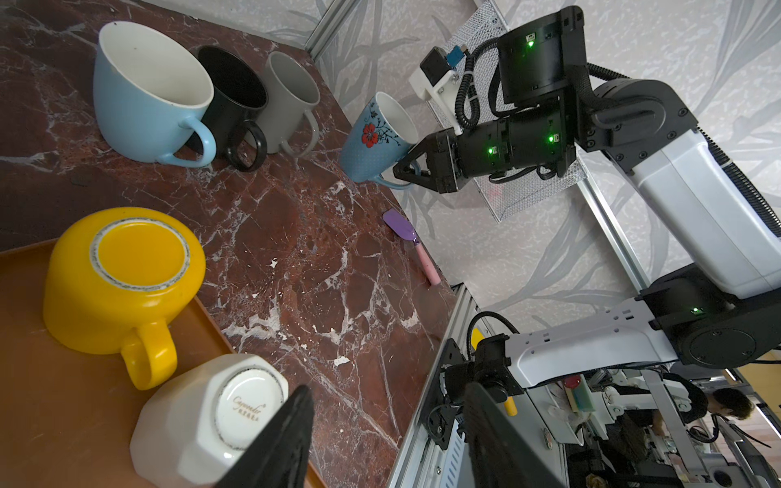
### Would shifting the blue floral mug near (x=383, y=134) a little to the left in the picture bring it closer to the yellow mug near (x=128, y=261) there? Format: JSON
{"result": "yes"}

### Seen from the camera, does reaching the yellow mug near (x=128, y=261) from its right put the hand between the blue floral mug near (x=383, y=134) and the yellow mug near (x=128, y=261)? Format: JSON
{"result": "yes"}

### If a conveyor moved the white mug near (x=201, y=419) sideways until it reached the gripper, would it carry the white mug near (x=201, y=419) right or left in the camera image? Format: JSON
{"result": "right"}

